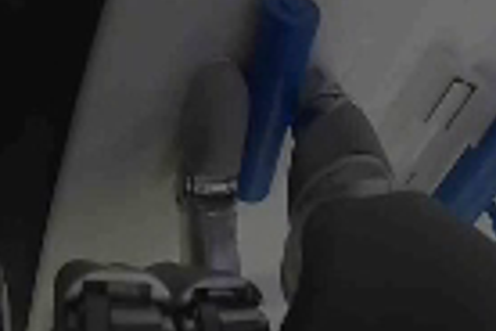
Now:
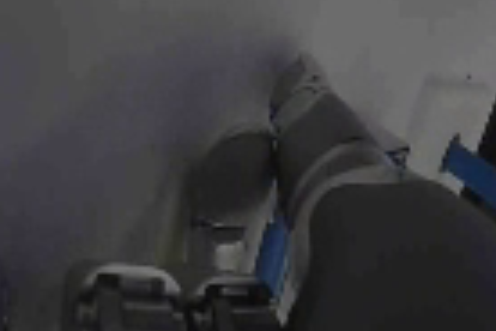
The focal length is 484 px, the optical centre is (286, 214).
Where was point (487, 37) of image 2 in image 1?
out of view
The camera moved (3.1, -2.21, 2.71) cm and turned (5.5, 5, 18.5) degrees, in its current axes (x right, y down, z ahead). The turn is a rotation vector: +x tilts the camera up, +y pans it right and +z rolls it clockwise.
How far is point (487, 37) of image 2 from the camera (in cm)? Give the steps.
In image 1: out of view, so can't triangulate
Depth ~ 28.6 cm
